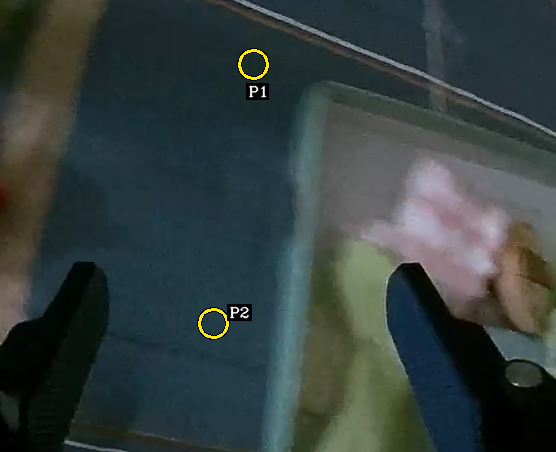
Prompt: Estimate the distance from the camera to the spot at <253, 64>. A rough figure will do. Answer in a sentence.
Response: Along the camera's viewing axis, the spot at <253, 64> is 259mm out.

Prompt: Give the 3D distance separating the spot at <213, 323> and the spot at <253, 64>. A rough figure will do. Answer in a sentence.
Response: The Euclidean distance from the spot at <213, 323> to the spot at <253, 64> measures 132mm.

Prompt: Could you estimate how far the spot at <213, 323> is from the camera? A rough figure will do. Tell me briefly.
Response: Measured from the camera, the spot at <213, 323> is 224mm away.

